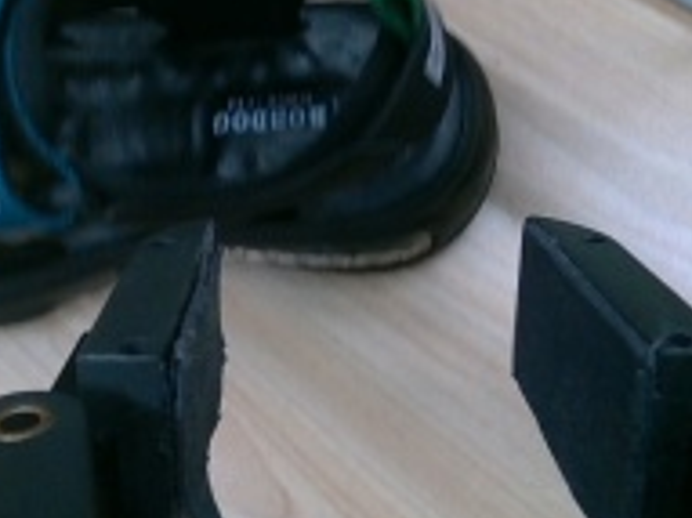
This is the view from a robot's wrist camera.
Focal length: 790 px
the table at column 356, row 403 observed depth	21.0 cm.
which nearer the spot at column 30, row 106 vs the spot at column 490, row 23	The spot at column 30, row 106.
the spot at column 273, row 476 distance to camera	20.7 cm.
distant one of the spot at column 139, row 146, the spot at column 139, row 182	The spot at column 139, row 146.
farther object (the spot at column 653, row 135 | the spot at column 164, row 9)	The spot at column 653, row 135.
